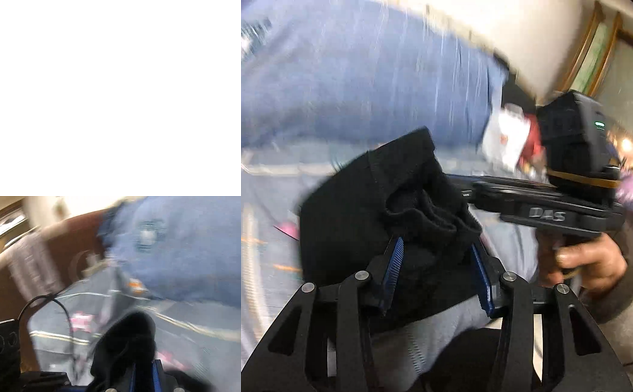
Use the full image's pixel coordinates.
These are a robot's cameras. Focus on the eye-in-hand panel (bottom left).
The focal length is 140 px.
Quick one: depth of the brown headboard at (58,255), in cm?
64.4
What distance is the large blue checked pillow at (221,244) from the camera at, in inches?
13.2
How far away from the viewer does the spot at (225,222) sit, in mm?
309
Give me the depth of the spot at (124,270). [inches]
26.2
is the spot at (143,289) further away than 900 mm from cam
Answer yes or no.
no
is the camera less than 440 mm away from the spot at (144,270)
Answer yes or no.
no
